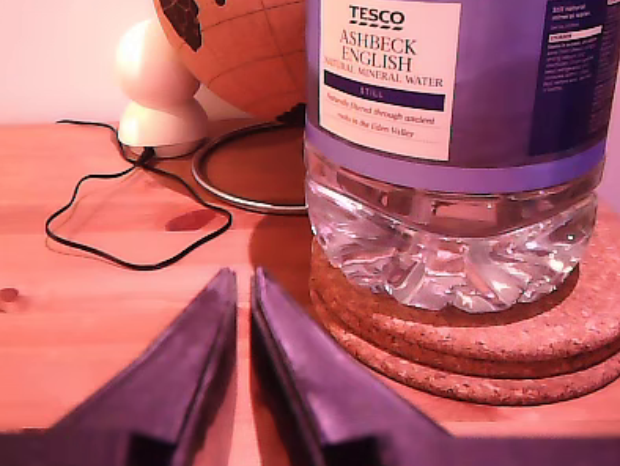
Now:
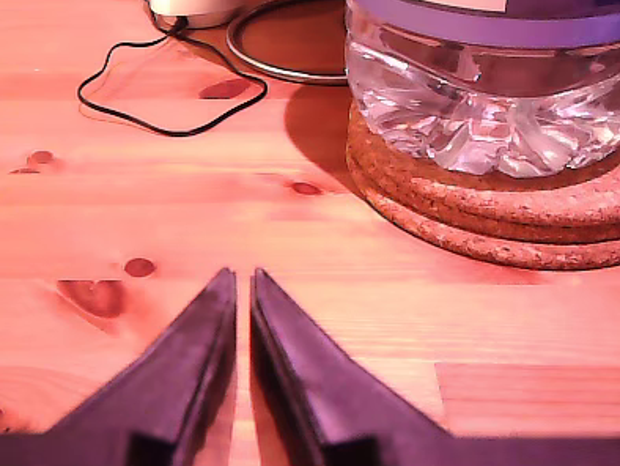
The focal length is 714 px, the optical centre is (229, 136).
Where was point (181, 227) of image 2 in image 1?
hidden
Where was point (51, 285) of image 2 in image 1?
hidden
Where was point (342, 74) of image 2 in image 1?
[302, 205]
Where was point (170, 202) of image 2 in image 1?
[137, 340]
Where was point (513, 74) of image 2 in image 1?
[460, 217]
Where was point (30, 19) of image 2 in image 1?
out of view
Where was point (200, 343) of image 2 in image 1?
on the gripper
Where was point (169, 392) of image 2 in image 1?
on the gripper
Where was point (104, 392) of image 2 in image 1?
on the gripper
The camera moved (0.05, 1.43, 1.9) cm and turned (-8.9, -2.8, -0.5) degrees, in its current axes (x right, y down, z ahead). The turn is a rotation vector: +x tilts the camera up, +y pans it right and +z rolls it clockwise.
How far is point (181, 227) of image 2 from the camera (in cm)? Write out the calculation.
In image 1: hidden, so can't triangulate
Depth by eye ≈ 38.7 cm
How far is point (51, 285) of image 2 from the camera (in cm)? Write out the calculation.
In image 1: hidden, so can't triangulate
Depth by eye ≈ 35.2 cm
